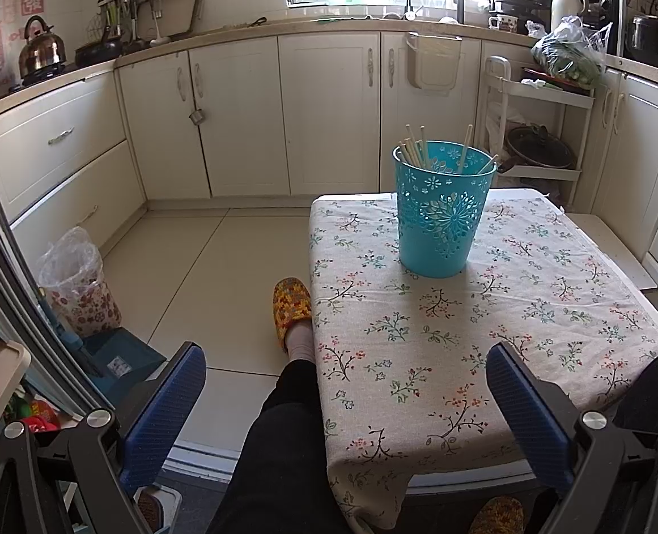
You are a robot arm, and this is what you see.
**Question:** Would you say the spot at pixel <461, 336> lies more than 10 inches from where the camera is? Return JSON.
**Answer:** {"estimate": true}

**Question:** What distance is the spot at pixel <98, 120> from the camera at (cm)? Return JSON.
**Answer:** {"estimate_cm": 111.1}

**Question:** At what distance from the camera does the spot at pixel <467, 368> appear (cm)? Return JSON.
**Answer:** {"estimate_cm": 34.5}

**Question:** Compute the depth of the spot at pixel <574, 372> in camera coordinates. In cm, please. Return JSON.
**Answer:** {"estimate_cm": 31.1}

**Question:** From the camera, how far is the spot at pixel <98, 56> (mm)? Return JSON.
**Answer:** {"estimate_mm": 1105}

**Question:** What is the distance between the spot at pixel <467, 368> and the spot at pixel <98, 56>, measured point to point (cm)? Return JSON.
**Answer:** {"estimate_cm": 176.5}

